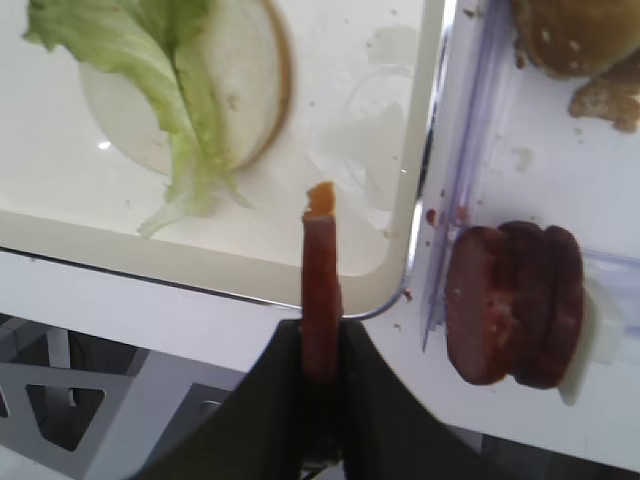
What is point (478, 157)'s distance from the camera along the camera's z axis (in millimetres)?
207

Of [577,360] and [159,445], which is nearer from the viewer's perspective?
[577,360]

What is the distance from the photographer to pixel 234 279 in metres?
0.232

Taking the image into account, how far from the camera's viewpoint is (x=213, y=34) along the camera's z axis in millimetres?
195

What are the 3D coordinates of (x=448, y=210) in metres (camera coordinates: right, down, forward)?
(0.056, -0.006, 0.217)

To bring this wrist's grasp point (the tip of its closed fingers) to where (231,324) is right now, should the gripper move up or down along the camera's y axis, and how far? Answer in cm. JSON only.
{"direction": "down", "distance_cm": 2.1}

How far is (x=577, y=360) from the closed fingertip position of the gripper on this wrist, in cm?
9.7

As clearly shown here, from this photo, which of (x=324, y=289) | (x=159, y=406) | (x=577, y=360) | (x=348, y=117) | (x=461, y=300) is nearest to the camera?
(x=324, y=289)

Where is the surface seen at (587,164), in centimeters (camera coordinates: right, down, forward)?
(10.7, -2.4, 19.9)

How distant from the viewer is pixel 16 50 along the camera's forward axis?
9.14 inches

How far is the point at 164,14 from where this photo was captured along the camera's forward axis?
0.175m

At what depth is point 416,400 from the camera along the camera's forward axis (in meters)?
0.083

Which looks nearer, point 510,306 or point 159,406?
point 510,306

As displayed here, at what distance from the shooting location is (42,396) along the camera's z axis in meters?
0.458

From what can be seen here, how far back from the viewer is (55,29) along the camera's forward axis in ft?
0.591

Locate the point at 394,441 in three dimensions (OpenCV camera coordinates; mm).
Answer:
(10, 31, 70)

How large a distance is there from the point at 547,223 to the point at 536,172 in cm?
2.3

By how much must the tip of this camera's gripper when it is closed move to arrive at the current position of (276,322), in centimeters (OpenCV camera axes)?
(-2.4, 1.8, 13.8)

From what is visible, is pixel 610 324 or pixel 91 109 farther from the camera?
pixel 91 109

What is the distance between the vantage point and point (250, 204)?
23.4cm

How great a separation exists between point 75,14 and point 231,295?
0.426 ft

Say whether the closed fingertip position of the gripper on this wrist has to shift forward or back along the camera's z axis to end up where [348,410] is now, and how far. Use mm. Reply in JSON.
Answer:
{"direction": "back", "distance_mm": 29}

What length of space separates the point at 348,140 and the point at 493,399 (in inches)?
5.79

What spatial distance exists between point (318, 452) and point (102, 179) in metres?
0.194

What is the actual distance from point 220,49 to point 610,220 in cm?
17.4

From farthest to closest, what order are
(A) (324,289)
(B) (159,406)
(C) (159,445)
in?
(B) (159,406) → (C) (159,445) → (A) (324,289)

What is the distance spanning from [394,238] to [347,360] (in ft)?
0.434
